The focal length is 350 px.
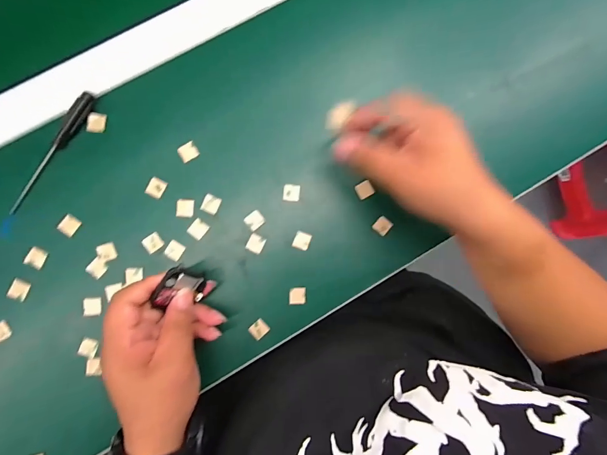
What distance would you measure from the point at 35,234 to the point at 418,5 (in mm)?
526

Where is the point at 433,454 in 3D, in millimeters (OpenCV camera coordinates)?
(82, 144, 216)

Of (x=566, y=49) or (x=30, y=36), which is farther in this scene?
(x=566, y=49)

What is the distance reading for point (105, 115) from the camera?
0.341m

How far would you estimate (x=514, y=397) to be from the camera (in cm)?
23.7

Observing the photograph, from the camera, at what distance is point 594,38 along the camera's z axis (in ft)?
1.499

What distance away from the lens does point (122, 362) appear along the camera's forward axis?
0.260 m

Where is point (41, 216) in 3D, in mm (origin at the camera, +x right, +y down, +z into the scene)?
(-245, -10, 327)

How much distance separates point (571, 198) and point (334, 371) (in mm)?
1118

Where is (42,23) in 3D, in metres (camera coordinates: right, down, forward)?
(-0.287, -0.224, 0.392)

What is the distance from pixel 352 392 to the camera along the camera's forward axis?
0.995 ft

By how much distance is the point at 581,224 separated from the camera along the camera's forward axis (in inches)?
43.17

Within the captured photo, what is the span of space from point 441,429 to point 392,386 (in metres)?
0.059

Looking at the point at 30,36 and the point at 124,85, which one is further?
the point at 30,36

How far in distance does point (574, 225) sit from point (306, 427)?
3.921 feet

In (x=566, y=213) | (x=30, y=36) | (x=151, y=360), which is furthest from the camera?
(x=566, y=213)

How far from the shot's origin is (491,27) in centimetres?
48.7

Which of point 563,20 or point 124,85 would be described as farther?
point 563,20

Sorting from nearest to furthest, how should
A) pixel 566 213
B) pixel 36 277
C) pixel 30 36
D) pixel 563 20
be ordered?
pixel 36 277 < pixel 30 36 < pixel 563 20 < pixel 566 213

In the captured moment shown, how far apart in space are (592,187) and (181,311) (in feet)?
4.882

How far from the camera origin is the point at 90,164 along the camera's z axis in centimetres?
33.9

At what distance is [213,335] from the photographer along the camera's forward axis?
12.05 inches

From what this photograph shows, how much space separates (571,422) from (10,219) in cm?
46.9
